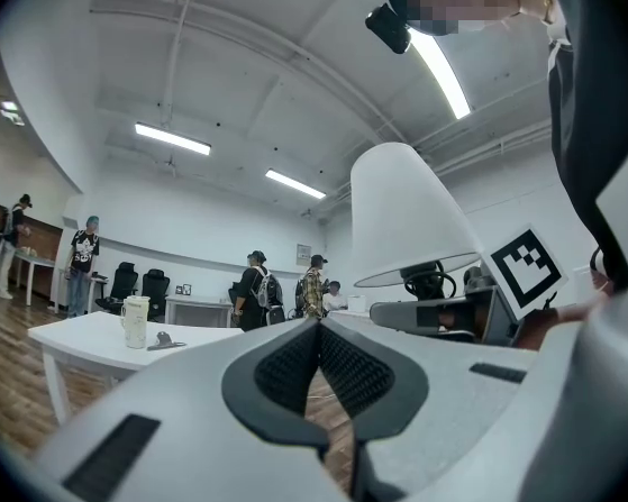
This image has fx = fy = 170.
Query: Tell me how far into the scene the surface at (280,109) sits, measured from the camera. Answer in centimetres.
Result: 195.6cm from the camera.
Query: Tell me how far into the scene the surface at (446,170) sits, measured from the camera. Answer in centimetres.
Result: 216.3cm from the camera.
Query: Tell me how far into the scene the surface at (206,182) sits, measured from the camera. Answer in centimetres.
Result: 318.5cm from the camera.
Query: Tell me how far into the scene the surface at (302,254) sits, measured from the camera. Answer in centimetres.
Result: 443.8cm from the camera.
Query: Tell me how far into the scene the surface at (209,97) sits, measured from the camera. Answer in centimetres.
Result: 162.2cm from the camera.
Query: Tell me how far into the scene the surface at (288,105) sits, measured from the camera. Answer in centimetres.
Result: 189.0cm from the camera.
